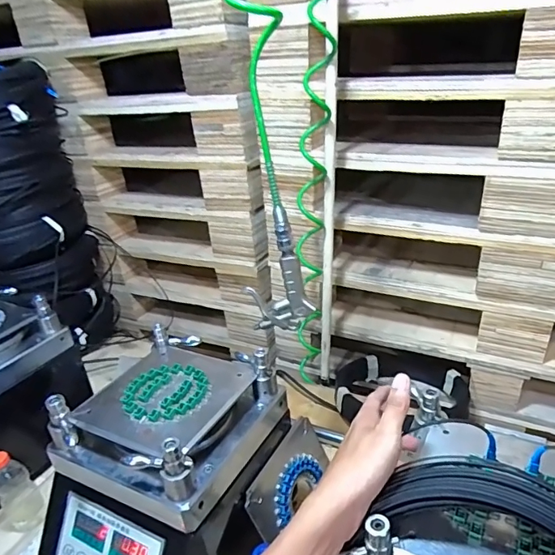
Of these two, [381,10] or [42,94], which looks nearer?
[381,10]

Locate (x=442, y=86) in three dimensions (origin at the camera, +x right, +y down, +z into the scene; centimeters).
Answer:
(25.9, -29.7, 73.0)

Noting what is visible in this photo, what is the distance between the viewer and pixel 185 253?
1.187m

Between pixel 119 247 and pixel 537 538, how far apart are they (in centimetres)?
117.8

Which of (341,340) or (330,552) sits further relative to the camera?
(341,340)

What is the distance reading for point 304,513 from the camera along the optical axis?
0.338 metres

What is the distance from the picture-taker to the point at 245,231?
1.055 metres

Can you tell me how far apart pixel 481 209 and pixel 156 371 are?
594 mm

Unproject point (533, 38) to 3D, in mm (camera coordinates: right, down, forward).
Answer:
(362, -336, 657)

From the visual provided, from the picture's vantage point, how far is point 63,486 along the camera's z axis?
1.844 ft

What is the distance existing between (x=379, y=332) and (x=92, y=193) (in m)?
0.819

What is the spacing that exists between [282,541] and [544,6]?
736mm

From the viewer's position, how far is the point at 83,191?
1229 mm

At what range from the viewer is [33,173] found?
3.445 feet

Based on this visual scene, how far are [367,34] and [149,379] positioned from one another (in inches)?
41.99

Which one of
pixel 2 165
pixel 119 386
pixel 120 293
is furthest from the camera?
pixel 120 293

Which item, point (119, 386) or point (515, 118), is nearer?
point (119, 386)

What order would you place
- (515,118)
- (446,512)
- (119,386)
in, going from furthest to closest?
(515,118) → (119,386) → (446,512)

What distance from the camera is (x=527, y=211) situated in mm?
747

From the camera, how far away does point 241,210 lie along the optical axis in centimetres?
104.3

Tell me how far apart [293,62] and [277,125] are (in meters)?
0.110

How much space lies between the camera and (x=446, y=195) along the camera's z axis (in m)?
1.039

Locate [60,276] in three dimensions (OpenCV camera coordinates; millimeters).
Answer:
(-481, 1, 1055)
